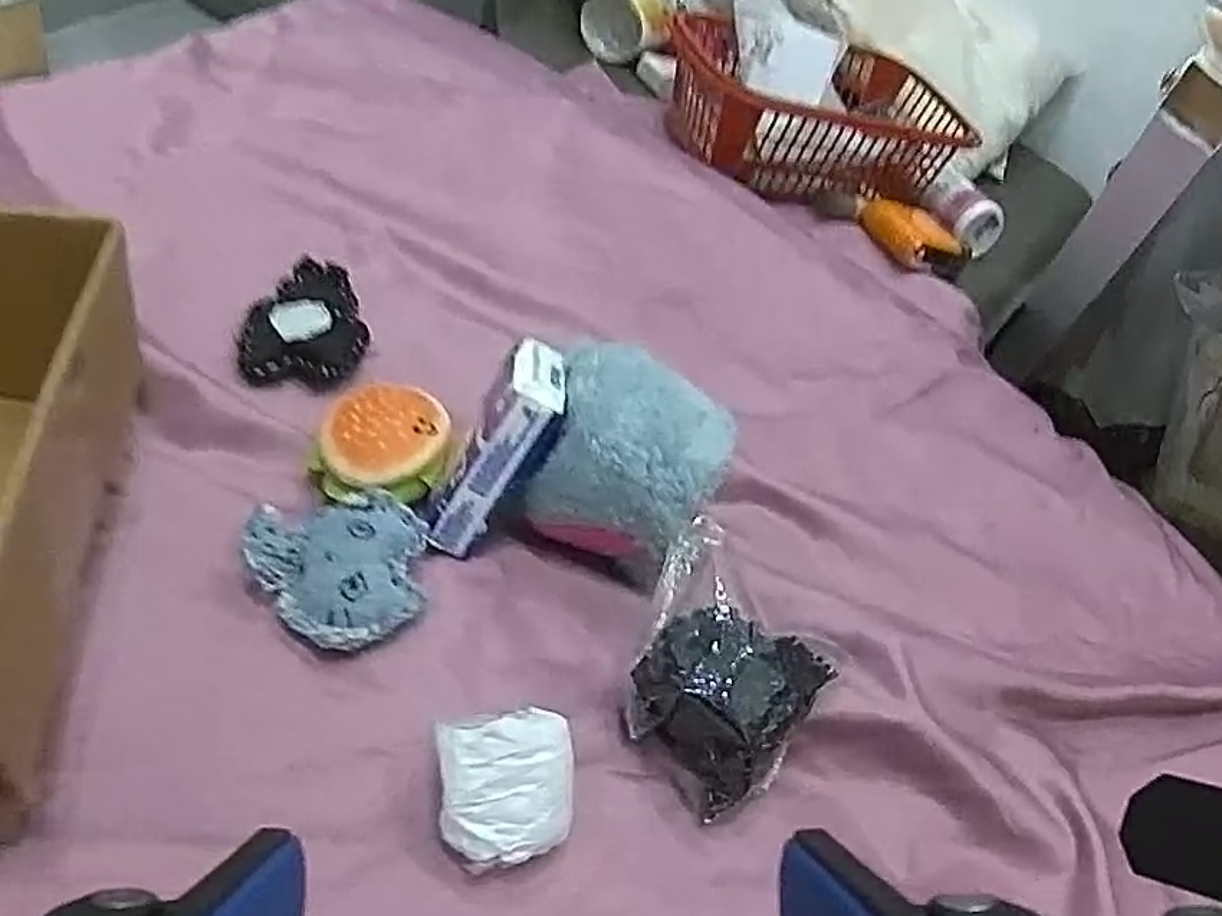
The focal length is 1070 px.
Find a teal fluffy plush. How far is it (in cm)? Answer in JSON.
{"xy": [623, 463], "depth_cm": 36.7}
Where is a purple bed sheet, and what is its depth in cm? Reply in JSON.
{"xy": [700, 237], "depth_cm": 57.3}
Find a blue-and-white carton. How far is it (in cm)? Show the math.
Location: (501, 468)
Edges: (451, 556), (558, 349)
Size in pixels = √((558 − 451)² + (556 − 349)²) = 233 px
True size ≈ 8.7 cm
Distance from the camera = focal length × true size ÷ size in pixels = 1070 × 8.7 ÷ 233 = 40.0 cm
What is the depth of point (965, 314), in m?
0.65
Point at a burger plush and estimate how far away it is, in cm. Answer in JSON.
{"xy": [381, 443], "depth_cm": 39.8}
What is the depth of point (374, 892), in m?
0.32
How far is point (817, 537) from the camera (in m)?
0.46
